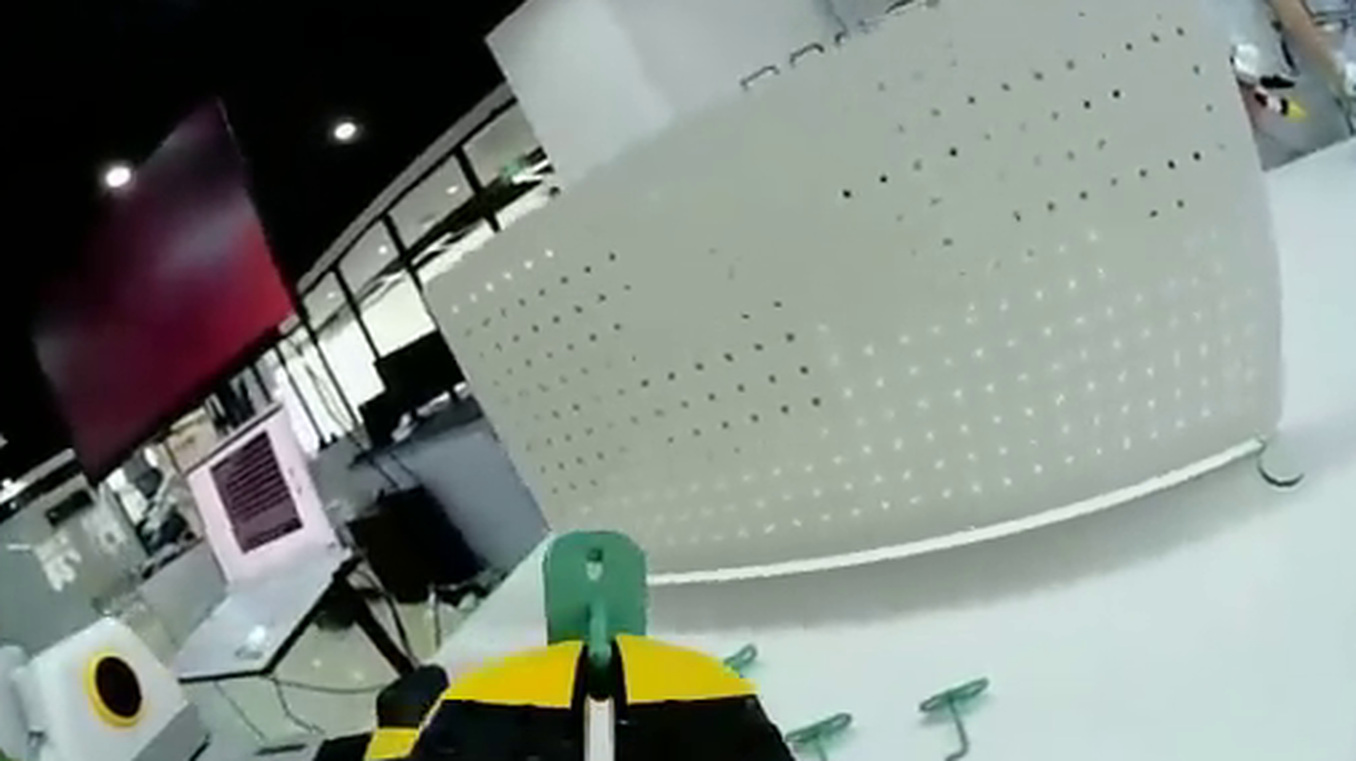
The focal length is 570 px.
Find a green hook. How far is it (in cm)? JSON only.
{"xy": [596, 586], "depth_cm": 13.1}
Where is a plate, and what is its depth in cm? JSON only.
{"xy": [914, 292], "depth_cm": 32.5}
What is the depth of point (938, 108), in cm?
27.0
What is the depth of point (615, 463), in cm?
51.2
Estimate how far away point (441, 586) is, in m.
2.540
